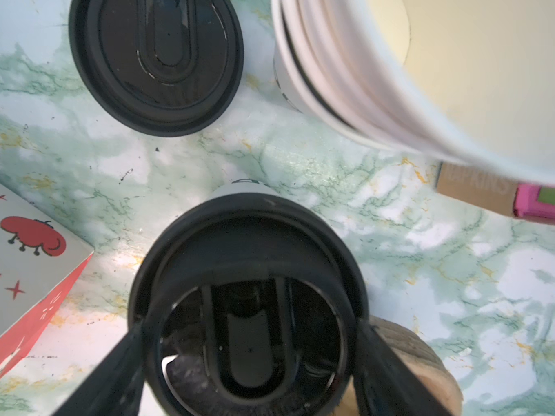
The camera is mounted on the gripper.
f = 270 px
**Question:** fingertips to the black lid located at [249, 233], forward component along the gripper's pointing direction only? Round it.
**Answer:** 0.01 m.

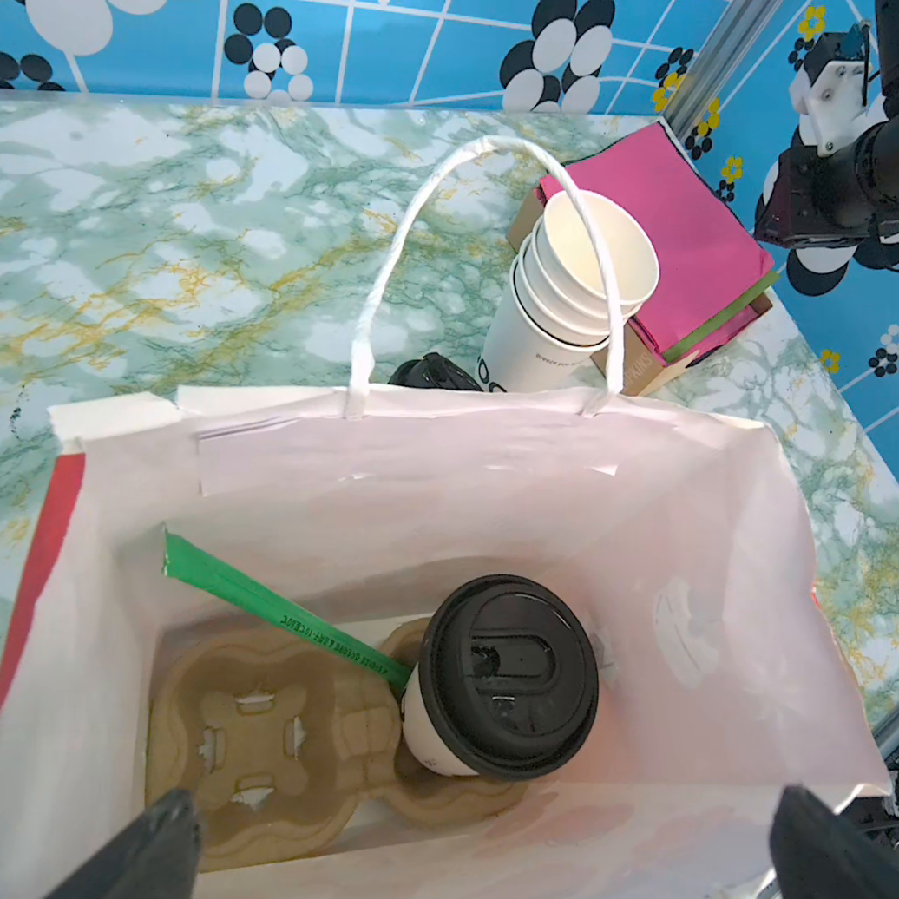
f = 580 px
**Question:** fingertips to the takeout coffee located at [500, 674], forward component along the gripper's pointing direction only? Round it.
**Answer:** 0.13 m.

